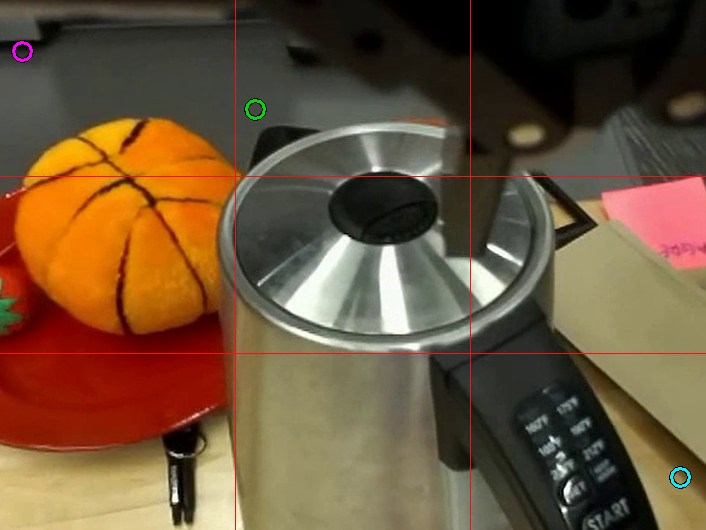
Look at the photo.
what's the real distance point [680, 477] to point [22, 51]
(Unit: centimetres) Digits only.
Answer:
300.2
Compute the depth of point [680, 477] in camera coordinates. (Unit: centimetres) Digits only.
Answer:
49.2
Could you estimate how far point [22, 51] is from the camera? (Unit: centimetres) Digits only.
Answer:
306.1
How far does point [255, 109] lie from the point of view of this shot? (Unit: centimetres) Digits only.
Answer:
272.0
